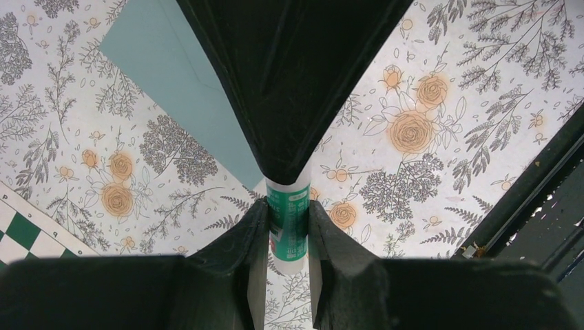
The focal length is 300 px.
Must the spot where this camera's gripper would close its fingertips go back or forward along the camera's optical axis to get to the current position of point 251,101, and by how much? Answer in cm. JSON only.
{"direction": "back", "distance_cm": 5.6}

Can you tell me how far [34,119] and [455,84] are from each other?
44.8 cm

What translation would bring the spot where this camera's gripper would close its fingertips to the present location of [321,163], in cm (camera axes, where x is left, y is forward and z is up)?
(-3.0, 15.0, 2.3)

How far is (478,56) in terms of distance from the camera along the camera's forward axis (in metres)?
0.263

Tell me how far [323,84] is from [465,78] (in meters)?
0.245

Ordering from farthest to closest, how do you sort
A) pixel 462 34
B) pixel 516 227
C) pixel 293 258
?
pixel 516 227
pixel 462 34
pixel 293 258

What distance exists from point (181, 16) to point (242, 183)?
17.7cm

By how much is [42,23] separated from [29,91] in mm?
75

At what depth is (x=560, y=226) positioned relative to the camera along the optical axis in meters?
0.278

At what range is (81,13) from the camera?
0.994 ft

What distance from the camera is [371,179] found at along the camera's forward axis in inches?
11.62

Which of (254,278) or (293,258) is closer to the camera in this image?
(254,278)

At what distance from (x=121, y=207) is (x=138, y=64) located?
0.161 meters

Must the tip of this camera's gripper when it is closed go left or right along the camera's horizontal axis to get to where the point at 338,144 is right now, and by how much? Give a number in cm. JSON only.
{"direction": "right", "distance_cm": 4.7}

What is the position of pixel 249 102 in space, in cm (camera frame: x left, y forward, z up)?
(1.4, 9.3, 2.1)

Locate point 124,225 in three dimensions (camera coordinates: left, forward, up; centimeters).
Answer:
(19.7, 34.2, -6.7)

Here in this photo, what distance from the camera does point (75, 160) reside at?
13.18 inches

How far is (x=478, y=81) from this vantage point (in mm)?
267

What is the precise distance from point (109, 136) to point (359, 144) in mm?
269

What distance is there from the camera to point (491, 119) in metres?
0.271

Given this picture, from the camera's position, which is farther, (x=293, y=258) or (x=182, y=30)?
(x=182, y=30)

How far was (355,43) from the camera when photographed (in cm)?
7.2

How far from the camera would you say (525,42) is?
0.842 feet

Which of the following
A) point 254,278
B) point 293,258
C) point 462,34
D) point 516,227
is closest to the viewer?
point 254,278

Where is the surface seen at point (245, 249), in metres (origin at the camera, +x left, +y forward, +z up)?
(0.013, 0.082, -0.023)

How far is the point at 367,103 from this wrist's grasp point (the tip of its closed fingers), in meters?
0.172

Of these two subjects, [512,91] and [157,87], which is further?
[157,87]
